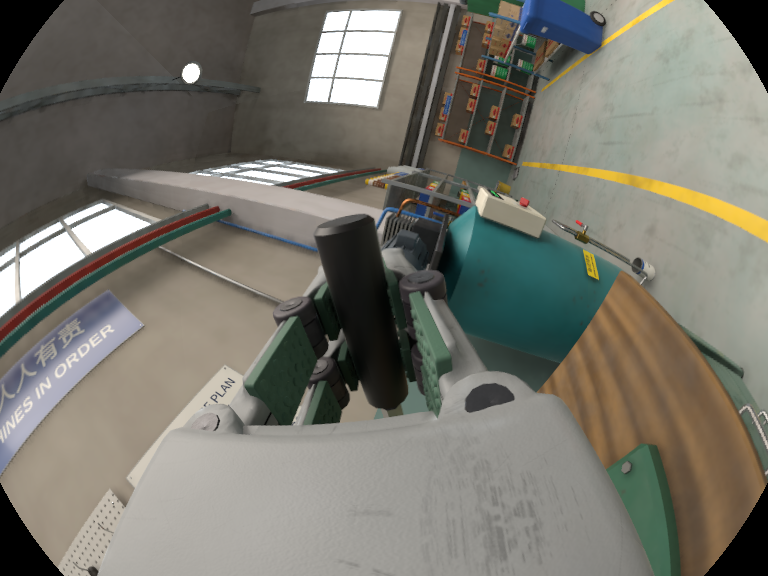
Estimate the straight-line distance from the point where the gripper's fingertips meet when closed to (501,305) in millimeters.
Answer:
769

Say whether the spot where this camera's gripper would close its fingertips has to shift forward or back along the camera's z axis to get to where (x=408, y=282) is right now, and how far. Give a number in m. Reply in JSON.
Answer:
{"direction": "back", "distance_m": 0.042}

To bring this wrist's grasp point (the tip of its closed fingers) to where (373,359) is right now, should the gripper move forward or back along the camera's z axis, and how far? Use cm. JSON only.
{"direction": "back", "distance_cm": 2.6}

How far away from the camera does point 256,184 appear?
202.3cm

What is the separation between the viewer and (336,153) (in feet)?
19.115

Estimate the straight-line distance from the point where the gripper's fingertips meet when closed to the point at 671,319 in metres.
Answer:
0.396

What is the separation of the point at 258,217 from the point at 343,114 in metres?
5.187

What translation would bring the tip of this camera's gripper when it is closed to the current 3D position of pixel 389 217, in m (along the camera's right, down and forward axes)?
(0.031, -0.334, 1.027)

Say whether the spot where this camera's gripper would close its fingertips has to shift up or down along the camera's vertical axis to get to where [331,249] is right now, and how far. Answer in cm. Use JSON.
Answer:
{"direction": "up", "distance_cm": 2.5}

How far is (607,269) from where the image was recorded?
2.478 ft

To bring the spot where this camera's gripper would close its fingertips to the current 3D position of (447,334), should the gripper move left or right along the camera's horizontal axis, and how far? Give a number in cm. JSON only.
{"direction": "right", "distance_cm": 2.0}

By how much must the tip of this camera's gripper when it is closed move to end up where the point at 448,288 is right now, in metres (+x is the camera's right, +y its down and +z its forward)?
(0.222, -0.011, 0.724)

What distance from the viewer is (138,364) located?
2.110 ft

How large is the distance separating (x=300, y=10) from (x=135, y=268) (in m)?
8.010

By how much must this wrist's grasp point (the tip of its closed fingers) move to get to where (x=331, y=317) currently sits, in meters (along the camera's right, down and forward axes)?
(-0.015, -0.001, -0.029)

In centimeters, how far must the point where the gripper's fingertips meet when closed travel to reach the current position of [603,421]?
40.4

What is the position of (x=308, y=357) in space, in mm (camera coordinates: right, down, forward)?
(-26, 24, 84)

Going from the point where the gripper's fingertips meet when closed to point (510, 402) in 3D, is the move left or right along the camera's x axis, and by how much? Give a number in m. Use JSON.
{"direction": "right", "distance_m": 0.025}

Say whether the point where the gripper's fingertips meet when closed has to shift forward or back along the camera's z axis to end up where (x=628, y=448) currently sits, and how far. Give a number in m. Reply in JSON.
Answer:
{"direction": "forward", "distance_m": 0.052}

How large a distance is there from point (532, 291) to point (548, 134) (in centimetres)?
360.4
